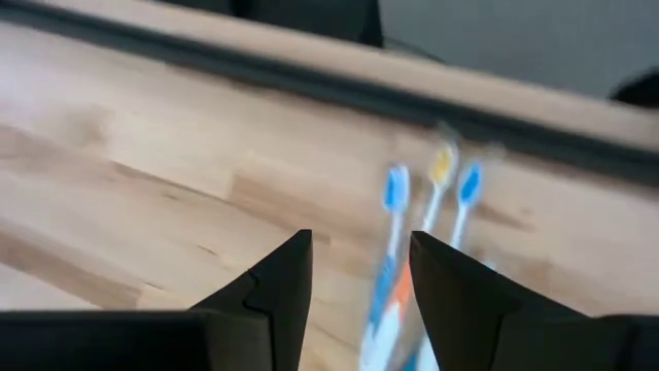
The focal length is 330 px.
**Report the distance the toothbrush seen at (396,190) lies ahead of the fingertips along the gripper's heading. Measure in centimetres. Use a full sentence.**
The toothbrush seen at (396,190) lies ahead of the gripper tips, along the gripper axis, by 12.8cm.

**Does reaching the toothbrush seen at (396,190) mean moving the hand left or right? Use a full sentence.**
Measured against the claw, the toothbrush seen at (396,190) lies right.

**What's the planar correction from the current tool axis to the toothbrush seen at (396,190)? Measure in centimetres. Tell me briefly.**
The gripper should go 3.7cm to the right and 3.1cm down.

